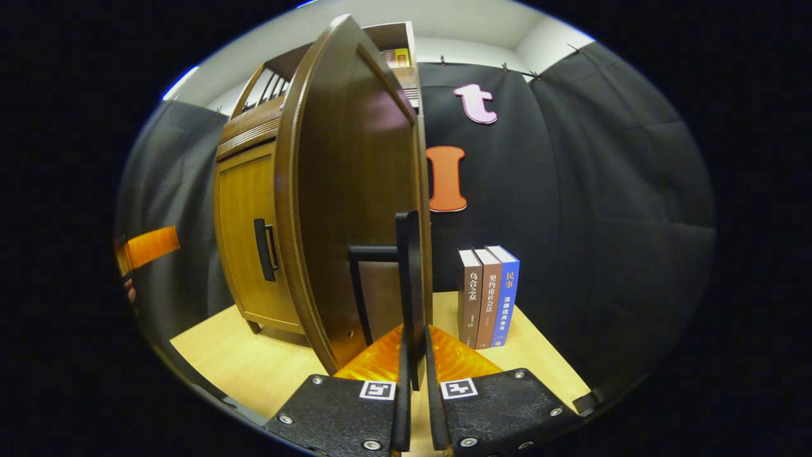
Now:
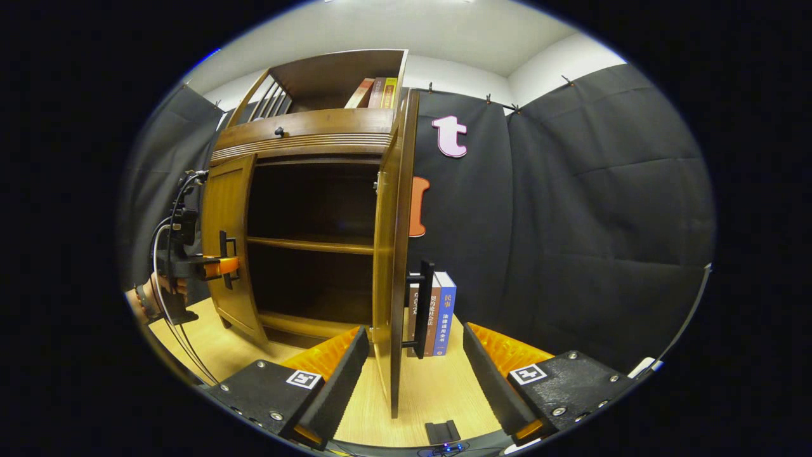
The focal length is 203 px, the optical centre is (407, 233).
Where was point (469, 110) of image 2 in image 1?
[489, 78]
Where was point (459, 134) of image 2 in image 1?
[485, 101]
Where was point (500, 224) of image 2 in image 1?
[545, 192]
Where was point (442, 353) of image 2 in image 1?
[501, 344]
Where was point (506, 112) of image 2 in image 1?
[526, 78]
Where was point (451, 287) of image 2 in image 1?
[513, 262]
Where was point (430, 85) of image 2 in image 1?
[441, 58]
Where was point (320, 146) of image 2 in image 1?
hidden
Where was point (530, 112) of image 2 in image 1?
[550, 77]
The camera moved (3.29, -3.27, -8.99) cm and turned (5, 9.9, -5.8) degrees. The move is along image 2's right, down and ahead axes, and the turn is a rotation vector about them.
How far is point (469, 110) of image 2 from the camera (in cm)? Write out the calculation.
In image 1: (489, 78)
Lens distortion: too large to triangulate
Estimated depth ≈ 96.7 cm
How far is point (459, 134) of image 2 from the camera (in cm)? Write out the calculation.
In image 1: (485, 101)
Lens distortion: too large to triangulate
Estimated depth ≈ 95.0 cm
